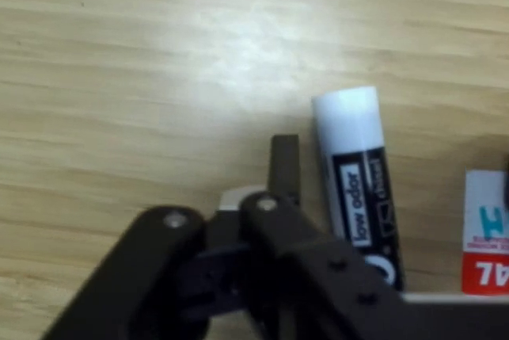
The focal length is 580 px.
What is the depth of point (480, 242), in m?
0.17
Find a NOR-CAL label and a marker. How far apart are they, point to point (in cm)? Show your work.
NOR-CAL label: pixel (507, 271), depth ~ 16.7 cm
Marker: pixel (349, 124), depth ~ 15.1 cm
Difference across the image ~ 6.3 cm
Depth difference = 16.7 - 15.1 = 1.6 cm
Distance = sqrt(difference across the image**2 + depth difference**2) = sqrt(6.3**2 + 1.6**2) = 6.5 cm
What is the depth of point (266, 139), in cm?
17.1
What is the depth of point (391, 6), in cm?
17.0
